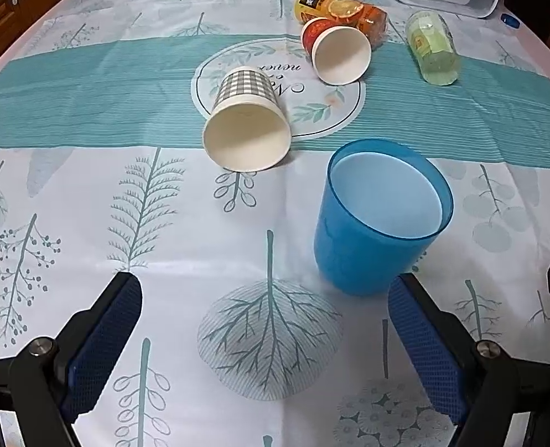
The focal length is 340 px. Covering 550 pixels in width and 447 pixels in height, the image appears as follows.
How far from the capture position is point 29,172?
295mm

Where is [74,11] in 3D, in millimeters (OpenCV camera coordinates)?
(-415, -427, 512)

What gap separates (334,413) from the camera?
20.0 cm

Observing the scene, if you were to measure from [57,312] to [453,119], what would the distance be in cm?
44.2

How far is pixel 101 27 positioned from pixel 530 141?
0.681m

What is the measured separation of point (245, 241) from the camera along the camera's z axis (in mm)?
264

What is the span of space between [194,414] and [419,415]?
0.152m

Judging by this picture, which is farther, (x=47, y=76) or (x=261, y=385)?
(x=47, y=76)

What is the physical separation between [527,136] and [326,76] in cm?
27.5

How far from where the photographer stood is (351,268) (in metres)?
0.203

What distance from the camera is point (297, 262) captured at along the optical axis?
0.841 feet

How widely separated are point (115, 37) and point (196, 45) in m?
0.154

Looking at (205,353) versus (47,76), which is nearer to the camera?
(205,353)

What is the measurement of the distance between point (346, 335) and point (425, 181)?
0.385ft

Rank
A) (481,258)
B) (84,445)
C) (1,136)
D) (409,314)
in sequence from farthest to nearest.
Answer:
(1,136)
(481,258)
(84,445)
(409,314)

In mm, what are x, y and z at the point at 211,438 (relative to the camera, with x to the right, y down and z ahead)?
(-39, 142, 189)

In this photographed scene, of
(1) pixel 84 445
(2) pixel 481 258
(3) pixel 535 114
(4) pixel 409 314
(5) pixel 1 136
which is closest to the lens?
(4) pixel 409 314

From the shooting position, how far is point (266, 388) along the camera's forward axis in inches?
8.22

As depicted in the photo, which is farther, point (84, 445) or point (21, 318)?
point (21, 318)

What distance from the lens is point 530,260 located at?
0.835 feet

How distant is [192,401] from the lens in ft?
0.662

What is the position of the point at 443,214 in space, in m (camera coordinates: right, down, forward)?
(0.090, -0.003, 0.167)

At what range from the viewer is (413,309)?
96mm
